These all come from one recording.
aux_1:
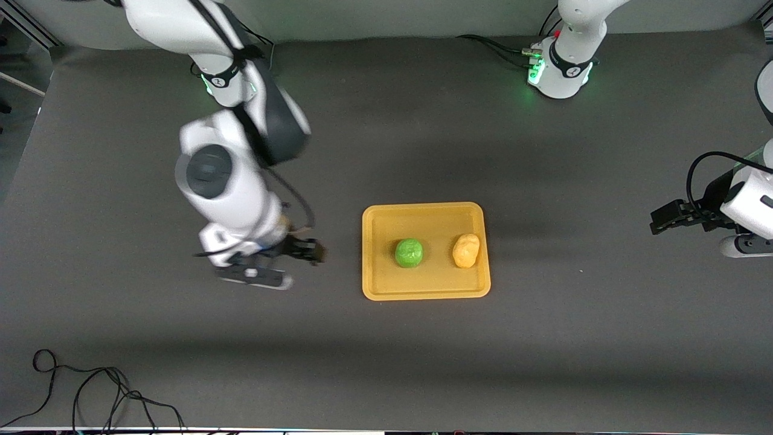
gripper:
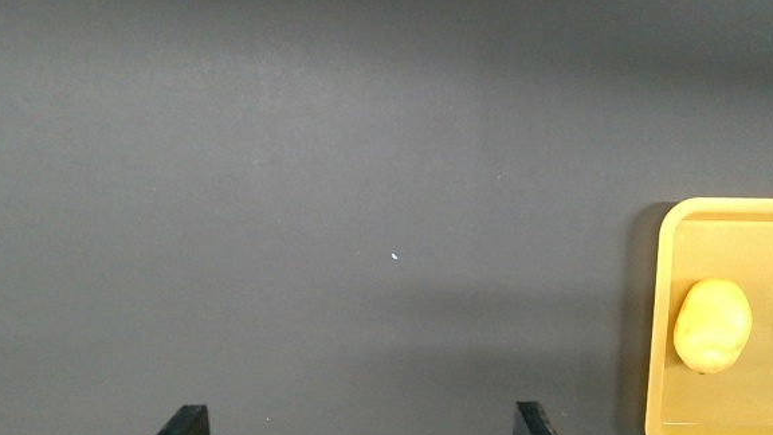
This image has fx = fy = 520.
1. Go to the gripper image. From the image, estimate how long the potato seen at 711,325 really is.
about 94 millimetres
